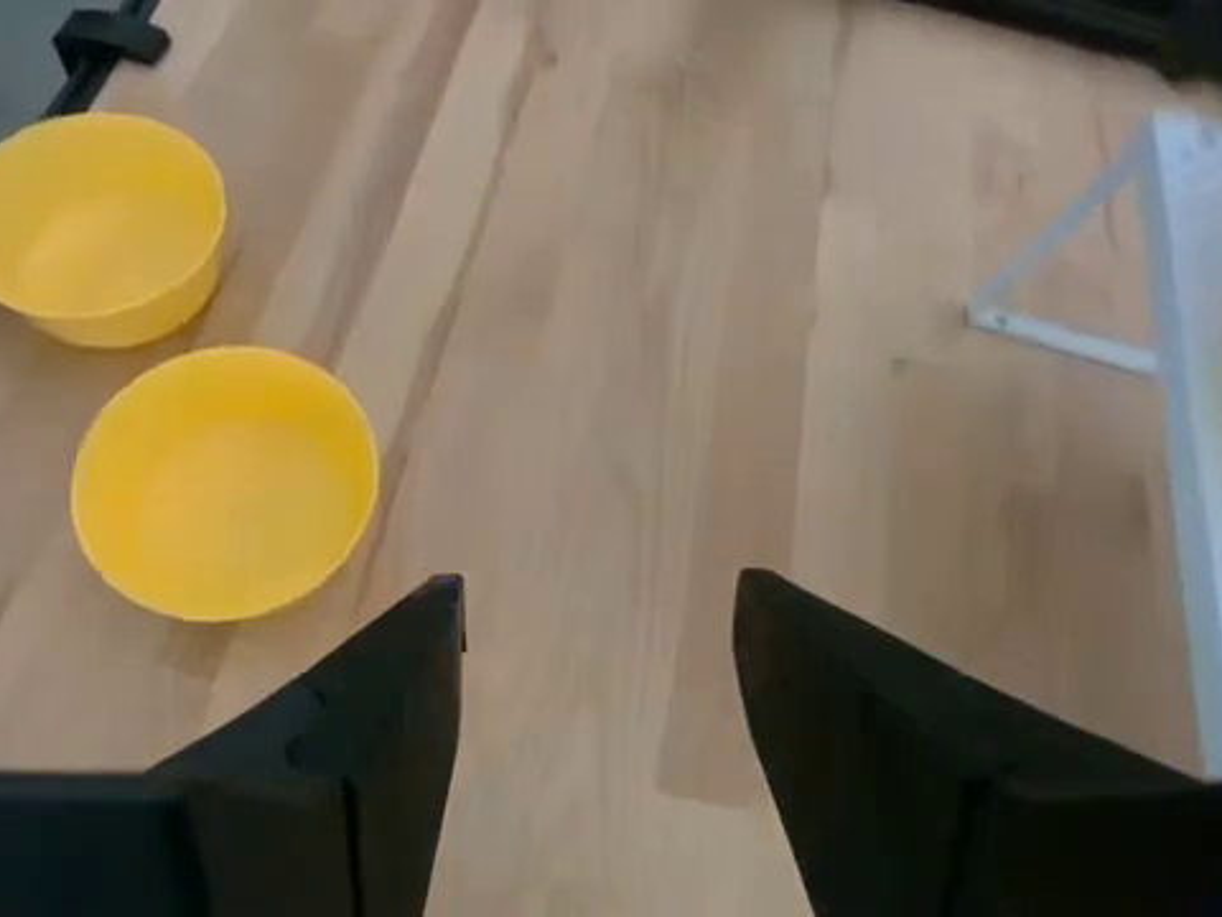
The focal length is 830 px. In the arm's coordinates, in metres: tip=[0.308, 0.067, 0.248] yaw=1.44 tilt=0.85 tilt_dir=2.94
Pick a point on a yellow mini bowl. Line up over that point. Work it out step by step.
Yellow mini bowl: pixel (230, 454)
Where the gripper would land: (489, 803)
Gap right in the image: about -0.121 m
Gap up in the image: about 0.144 m
Image right, in the arm's axes = (cos(yaw), sin(yaw)) = (cos(1.44), sin(1.44)) = (0.130, 0.991)
Image up, in the arm's axes = (-sin(yaw), cos(yaw)) = (-0.991, 0.130)
Move = gap right * image right + gap up * image up = -0.121 * (0.130, 0.991) + 0.144 * (-0.991, 0.130) = (-0.158, -0.101) m
New position = tip + move = (0.308, 0.067) + (-0.158, -0.101) = (0.150, -0.034) m
Length of the move = sqrt((-0.158)^2 + (-0.101)^2) = 0.188 m
Lined up to begin with (within 0.02 m)? 0.188 >= 0.02, so no
